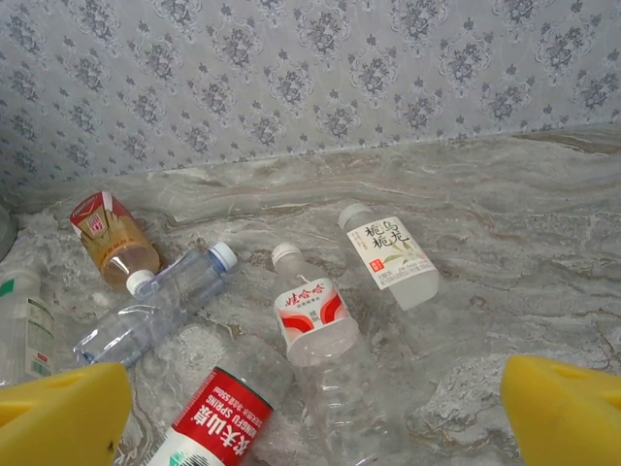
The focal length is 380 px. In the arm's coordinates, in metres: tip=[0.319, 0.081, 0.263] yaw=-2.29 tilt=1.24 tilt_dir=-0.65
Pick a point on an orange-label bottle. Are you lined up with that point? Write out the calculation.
Orange-label bottle: pixel (113, 237)
Spot straight below the gripper: below the image
Gap right in the image ≈ -0.273 m
Gap up in the image ≈ 0.270 m
Image right, in the arm's axes = (cos(yaw), sin(yaw)) = (cos(-2.29), sin(-2.29)) = (-0.659, -0.752)
Image up, in the arm's axes = (-sin(yaw), cos(yaw)) = (0.752, -0.659)
Move = gap right × image right + gap up × image up = -0.273 × (-0.659, -0.752) + 0.270 × (0.752, -0.659) = (0.383, 0.027) m
New position = tip + move = (0.319, 0.081) + (0.383, 0.027) = (0.702, 0.108) m
Length of the move = √(0.383² + 0.027²) = 0.384 m
Lined up (within 0.02 m)? 0.384 ≥ 0.02, so no
